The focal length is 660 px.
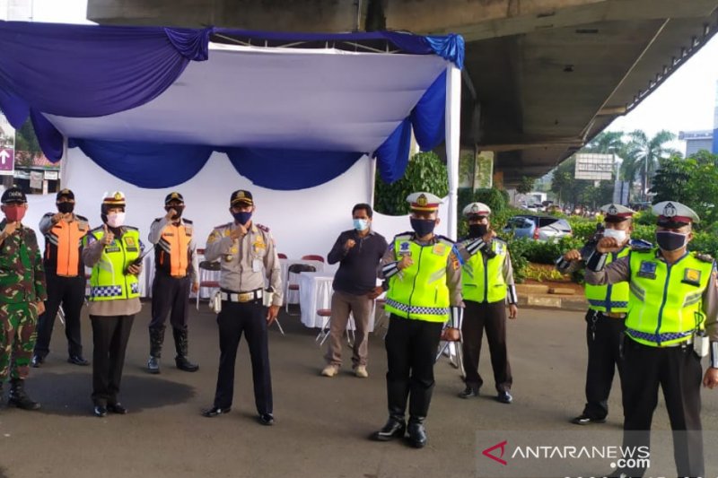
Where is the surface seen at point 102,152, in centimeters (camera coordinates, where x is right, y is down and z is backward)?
(-448, -152, -1149)

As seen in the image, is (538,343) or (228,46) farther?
(538,343)

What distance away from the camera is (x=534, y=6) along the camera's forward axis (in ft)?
41.5

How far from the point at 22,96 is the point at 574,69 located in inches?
707

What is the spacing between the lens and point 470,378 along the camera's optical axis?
6449mm

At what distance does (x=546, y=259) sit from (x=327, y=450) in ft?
36.7

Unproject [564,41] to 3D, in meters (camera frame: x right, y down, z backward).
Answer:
(5.54, -5.31, -17.66)

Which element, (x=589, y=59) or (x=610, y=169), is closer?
(x=589, y=59)

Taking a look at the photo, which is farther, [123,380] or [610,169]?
[610,169]

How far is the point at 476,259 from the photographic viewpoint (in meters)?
6.22

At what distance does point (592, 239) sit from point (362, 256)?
279cm

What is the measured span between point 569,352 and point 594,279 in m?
4.80

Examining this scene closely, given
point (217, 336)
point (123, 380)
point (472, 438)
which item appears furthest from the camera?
point (217, 336)

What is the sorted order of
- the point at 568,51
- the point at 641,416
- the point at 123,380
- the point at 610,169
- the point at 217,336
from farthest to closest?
the point at 610,169 → the point at 568,51 → the point at 217,336 → the point at 123,380 → the point at 641,416

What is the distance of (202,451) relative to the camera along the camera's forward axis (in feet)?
15.6

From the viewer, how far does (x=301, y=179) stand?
1170 cm

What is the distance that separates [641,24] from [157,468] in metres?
15.7

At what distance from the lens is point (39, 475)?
4246 mm

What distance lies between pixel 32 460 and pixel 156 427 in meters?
0.97

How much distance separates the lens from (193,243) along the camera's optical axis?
7066 mm

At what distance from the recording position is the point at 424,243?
499 centimetres

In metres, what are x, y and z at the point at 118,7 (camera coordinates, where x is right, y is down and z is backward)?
(-5.36, -5.15, -14.62)

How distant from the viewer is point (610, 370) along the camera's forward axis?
5.69 m
